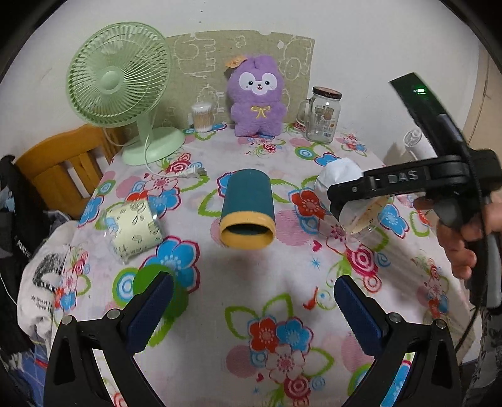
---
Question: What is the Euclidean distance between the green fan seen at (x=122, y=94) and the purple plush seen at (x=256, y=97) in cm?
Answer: Between the green fan seen at (x=122, y=94) and the purple plush seen at (x=256, y=97), the distance is 29.1 cm.

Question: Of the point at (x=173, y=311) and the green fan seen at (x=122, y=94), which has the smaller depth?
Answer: The nearer to the camera, of the point at (x=173, y=311) and the green fan seen at (x=122, y=94), is the point at (x=173, y=311).

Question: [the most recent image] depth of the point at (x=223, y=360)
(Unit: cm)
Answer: In camera coordinates, the point at (x=223, y=360) has a depth of 15.9 cm.

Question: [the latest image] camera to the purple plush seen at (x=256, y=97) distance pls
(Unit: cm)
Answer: In camera coordinates, the purple plush seen at (x=256, y=97) has a depth of 38.6 cm.

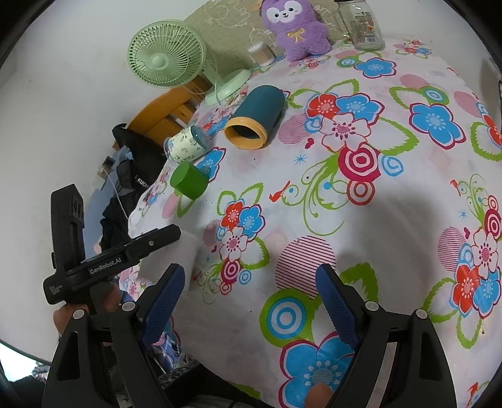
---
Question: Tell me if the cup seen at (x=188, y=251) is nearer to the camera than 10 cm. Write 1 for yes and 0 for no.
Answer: 0

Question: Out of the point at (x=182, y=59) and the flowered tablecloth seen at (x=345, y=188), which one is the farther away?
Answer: When the point at (x=182, y=59) and the flowered tablecloth seen at (x=345, y=188) are compared by camera distance, the farther is the point at (x=182, y=59).

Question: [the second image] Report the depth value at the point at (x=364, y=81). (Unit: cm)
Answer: The estimated depth of the point at (x=364, y=81) from the camera is 21.5 cm.

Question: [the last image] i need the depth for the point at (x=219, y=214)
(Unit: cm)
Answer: The camera is separated from the point at (x=219, y=214) by 26.6 cm.

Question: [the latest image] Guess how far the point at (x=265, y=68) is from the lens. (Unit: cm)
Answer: The distance from the camera to the point at (x=265, y=68) is 44.5 cm.

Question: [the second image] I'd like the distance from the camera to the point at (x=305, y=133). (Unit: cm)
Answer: The camera sees the point at (x=305, y=133) at a depth of 23.8 cm.

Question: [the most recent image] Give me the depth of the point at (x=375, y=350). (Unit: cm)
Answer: The estimated depth of the point at (x=375, y=350) from the camera is 4.5 cm.

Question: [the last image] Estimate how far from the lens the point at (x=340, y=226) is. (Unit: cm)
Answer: The z-distance from the camera to the point at (x=340, y=226) is 16.4 cm.

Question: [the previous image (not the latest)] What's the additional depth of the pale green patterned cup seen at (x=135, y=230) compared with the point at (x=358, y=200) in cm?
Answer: Depth-wise, the pale green patterned cup seen at (x=135, y=230) exceeds the point at (x=358, y=200) by 3.0 cm.

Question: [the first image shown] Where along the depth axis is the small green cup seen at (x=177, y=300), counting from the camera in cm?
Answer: The small green cup seen at (x=177, y=300) sits 17.8 cm from the camera.

